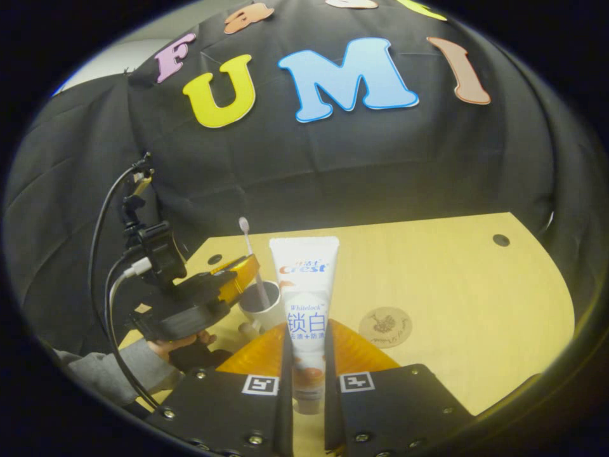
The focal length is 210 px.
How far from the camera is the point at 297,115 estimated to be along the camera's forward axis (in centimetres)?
54.5

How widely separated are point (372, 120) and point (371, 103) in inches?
2.36

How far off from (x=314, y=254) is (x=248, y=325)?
19.9cm

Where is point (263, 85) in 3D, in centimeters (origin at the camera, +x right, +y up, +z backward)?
(-13.8, 54.4, -50.9)

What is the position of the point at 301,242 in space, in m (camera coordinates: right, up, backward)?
(-0.002, -0.009, -0.118)

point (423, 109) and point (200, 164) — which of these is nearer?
point (423, 109)

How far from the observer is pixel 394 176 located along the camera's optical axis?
1.779 feet

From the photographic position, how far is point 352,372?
0.229 feet

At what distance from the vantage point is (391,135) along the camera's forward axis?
476 mm

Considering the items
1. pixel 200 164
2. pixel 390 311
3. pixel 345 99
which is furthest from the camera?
pixel 200 164

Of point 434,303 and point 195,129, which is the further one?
point 195,129

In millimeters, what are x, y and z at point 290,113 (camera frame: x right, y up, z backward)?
(-46, 413, -547)

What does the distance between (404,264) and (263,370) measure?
1.356ft

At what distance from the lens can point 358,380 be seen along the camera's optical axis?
6.0 centimetres

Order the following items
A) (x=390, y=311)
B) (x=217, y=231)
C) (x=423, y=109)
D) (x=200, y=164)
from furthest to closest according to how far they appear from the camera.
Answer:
(x=217, y=231) → (x=200, y=164) → (x=423, y=109) → (x=390, y=311)

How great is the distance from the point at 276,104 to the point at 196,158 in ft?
1.36

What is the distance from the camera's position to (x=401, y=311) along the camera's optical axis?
303 mm

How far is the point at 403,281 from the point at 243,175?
0.65 metres

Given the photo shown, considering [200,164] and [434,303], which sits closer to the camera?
[434,303]

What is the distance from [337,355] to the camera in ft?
0.29

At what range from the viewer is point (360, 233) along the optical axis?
57.3 cm

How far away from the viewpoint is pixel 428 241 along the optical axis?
0.45 m

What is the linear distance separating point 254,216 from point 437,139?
71.9 centimetres
